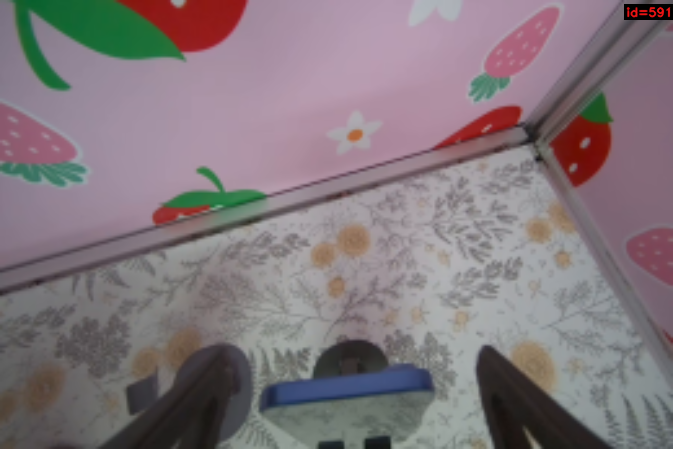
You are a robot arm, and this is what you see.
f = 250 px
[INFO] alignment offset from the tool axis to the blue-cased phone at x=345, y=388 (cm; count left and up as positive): +0.3, -0.9
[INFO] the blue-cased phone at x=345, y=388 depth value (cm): 9.5
